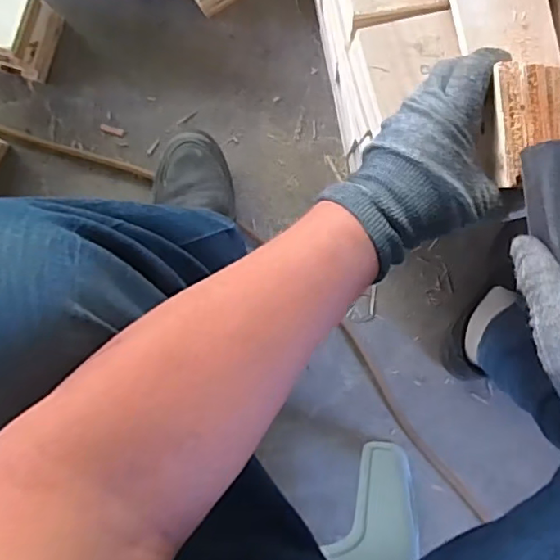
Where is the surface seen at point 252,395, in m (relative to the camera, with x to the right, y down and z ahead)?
(-0.010, 0.058, 0.310)

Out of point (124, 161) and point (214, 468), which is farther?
point (124, 161)

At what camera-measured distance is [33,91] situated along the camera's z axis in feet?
2.593

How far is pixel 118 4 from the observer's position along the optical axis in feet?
2.536

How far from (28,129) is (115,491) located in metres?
0.661

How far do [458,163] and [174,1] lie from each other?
1.888 ft

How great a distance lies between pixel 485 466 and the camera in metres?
0.794

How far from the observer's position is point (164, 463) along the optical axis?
274mm

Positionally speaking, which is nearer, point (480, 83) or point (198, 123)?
point (480, 83)

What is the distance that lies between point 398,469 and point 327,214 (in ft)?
1.687

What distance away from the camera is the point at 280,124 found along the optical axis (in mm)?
761

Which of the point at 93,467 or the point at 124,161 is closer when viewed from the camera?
the point at 93,467

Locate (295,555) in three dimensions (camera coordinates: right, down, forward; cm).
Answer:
(1.8, 20.5, 45.6)

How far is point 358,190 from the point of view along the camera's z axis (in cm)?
35.8

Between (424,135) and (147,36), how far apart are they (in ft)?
1.799

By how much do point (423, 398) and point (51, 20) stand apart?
0.714m

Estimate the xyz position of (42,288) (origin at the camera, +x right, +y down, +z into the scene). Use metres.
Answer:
(-0.109, 0.001, 0.299)

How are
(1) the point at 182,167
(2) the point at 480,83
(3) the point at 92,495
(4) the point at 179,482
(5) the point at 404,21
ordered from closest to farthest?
(3) the point at 92,495, (4) the point at 179,482, (2) the point at 480,83, (5) the point at 404,21, (1) the point at 182,167

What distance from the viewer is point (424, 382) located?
0.789 metres

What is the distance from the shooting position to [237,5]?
750 mm

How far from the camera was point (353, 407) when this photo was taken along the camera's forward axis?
0.805 metres

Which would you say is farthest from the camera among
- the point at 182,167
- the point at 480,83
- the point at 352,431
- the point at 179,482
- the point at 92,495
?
the point at 352,431

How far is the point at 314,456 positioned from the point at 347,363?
13.5 centimetres
